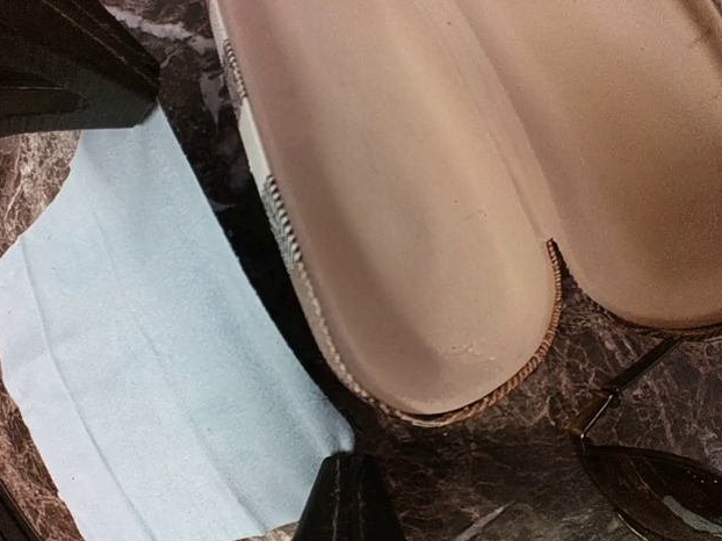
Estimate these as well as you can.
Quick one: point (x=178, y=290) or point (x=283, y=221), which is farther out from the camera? Point (x=178, y=290)
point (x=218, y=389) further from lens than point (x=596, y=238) Yes
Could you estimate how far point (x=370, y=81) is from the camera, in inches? 3.9 in
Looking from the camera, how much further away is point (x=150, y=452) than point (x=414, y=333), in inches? 1.1 in
